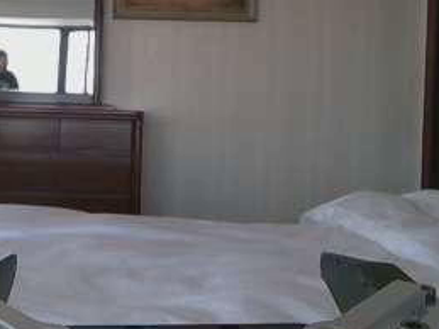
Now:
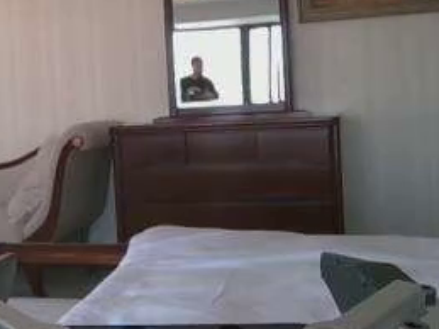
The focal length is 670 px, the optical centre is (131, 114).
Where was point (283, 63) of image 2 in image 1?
[94, 57]
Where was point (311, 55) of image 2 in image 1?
[121, 51]
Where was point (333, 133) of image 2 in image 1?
[136, 127]
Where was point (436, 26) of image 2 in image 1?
[239, 34]
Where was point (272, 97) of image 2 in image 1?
[79, 90]
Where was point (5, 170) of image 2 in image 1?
out of view
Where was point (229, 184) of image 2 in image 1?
[29, 173]
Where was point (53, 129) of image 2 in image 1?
out of view
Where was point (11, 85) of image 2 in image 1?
out of view
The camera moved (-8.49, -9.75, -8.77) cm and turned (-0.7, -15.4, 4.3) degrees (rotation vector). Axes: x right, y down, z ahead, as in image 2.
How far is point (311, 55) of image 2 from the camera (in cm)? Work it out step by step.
In image 1: (121, 51)
Lens distortion: small
Corrected for the turn = (121, 51) rotated by (0.7, 15.4, -4.3) degrees = (299, 35)
Parallax in y = 35 − 55 = -20 px
Pixels from centre = 35 − 114 = -79 px
Depth = (focal length × move down − pixels from centre × move ahead) ÷ parallax = (670 × (-9.75) − (-79) × (-8.77)) ÷ (-20) = (-6532.5 − 692.83) ÷ (-20) = -7225.33 ÷ (-20) = 361.3 cm
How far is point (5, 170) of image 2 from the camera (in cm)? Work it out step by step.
In image 1: out of view, so can't triangulate
Estimated depth ≈ 408.7 cm
